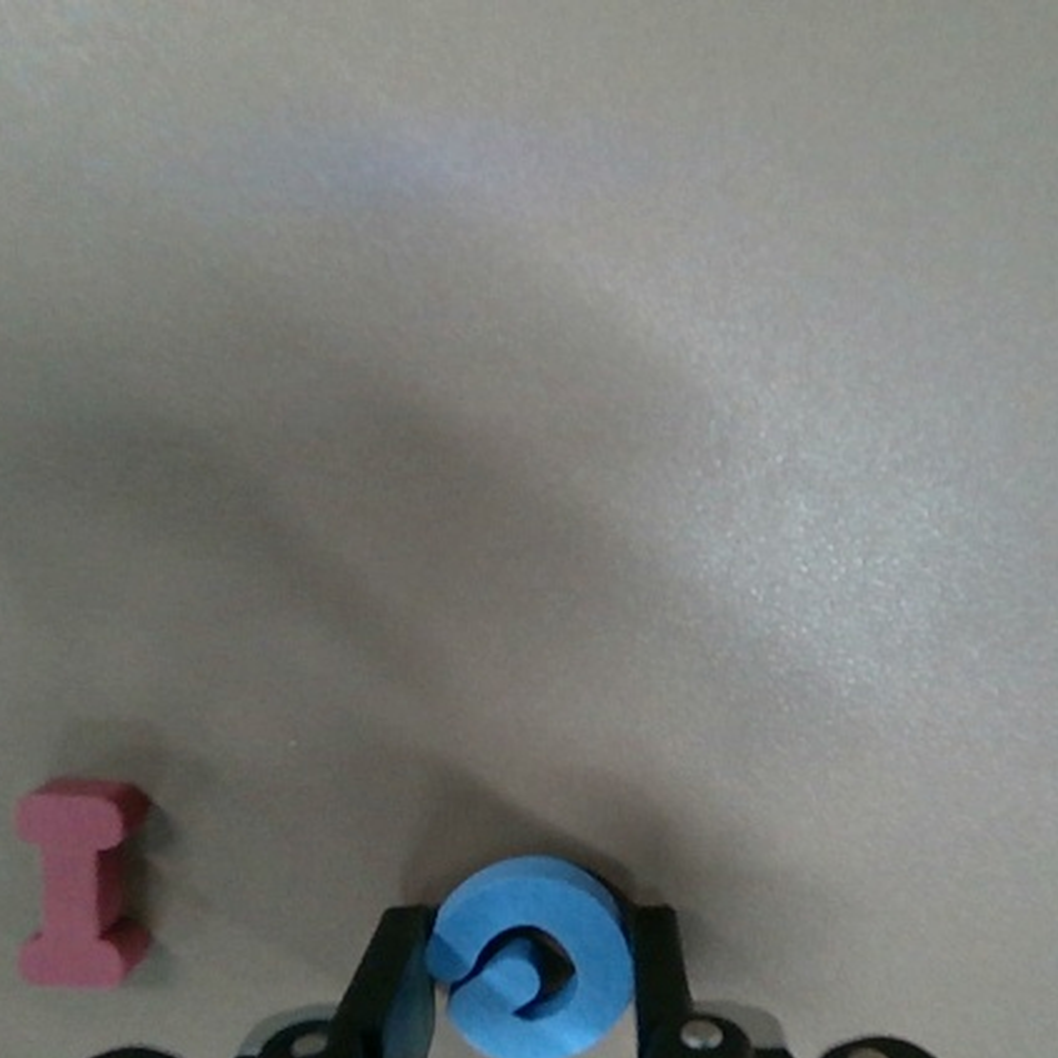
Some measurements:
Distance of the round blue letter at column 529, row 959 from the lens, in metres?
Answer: Its depth is about 0.144 metres.
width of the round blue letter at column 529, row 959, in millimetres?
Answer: I'd estimate 30 millimetres.
